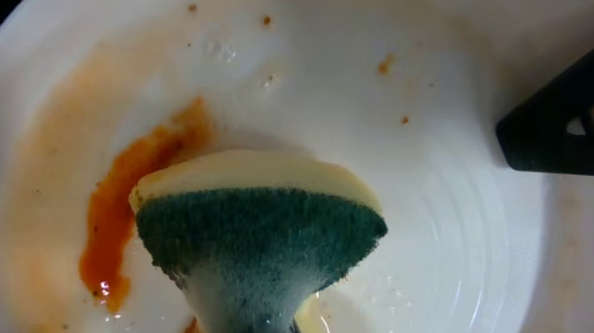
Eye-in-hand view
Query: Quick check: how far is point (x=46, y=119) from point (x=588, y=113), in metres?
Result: 0.138 m
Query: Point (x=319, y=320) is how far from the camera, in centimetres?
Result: 11.3 cm
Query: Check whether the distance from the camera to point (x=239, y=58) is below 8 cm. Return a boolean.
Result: false
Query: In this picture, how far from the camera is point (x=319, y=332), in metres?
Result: 0.113 m
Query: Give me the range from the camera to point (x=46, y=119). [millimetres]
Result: 94 mm
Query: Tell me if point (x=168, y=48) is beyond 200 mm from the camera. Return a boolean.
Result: false
